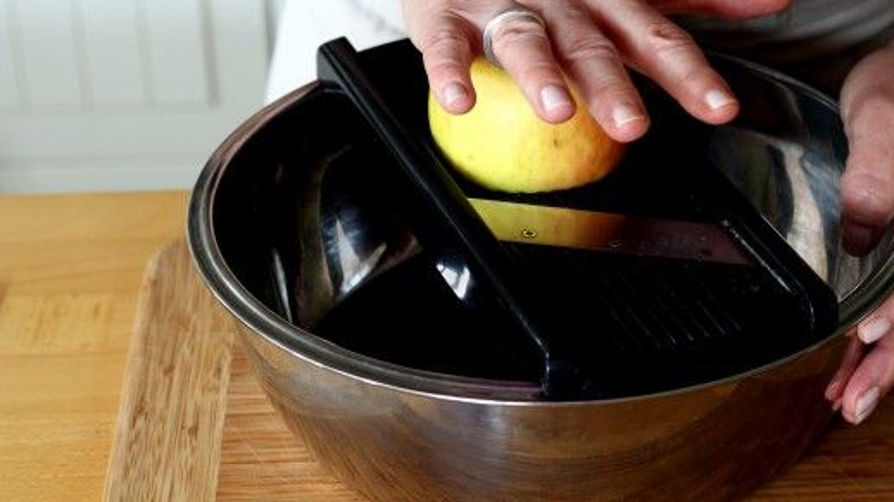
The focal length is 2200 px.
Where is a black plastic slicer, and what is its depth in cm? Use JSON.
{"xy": [618, 278], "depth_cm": 83.8}
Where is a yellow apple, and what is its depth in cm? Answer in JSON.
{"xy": [520, 140], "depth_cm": 84.9}
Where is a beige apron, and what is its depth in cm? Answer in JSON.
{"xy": [779, 40], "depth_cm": 108.4}
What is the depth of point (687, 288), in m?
0.833
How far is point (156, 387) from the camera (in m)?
0.915
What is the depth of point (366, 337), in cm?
87.0
